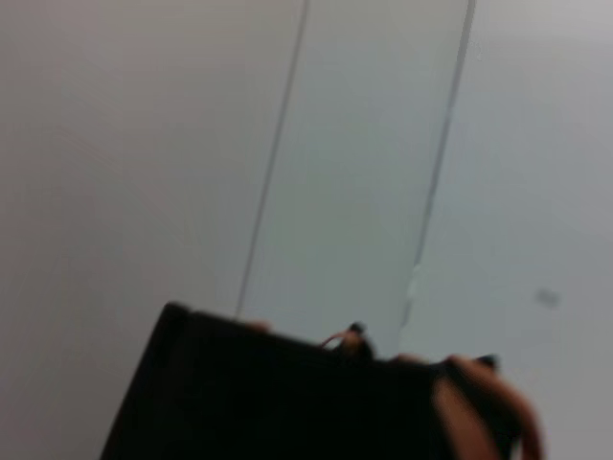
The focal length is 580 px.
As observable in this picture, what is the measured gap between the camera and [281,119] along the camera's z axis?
0.62 metres

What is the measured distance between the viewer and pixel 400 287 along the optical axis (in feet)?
2.98

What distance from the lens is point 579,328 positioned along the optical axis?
813 millimetres

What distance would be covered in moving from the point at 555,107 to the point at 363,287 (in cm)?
40.2

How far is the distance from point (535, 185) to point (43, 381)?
2.361ft

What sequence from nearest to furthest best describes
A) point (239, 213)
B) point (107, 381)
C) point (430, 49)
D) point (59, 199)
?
1. point (59, 199)
2. point (107, 381)
3. point (239, 213)
4. point (430, 49)

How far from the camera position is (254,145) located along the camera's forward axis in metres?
0.59

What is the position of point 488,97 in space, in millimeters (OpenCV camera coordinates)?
(301, -218, 944)

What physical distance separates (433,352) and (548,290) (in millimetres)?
193

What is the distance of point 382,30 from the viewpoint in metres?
0.76

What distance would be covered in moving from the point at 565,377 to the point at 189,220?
580mm

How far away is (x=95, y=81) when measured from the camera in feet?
1.46

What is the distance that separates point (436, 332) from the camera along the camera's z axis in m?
0.91

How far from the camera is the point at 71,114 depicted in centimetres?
43.3

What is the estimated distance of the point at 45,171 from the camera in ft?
1.39

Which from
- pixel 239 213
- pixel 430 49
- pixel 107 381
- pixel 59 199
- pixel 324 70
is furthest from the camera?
pixel 430 49

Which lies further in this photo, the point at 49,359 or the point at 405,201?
the point at 405,201

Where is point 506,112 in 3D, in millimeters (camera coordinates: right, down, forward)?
(323, -189, 924)

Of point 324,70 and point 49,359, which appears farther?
point 324,70

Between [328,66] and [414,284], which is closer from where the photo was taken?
[328,66]

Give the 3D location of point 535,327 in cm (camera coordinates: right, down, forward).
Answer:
(33.7, 13.5, 84.2)

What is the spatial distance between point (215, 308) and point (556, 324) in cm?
50.9

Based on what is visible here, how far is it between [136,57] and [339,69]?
11.51 inches
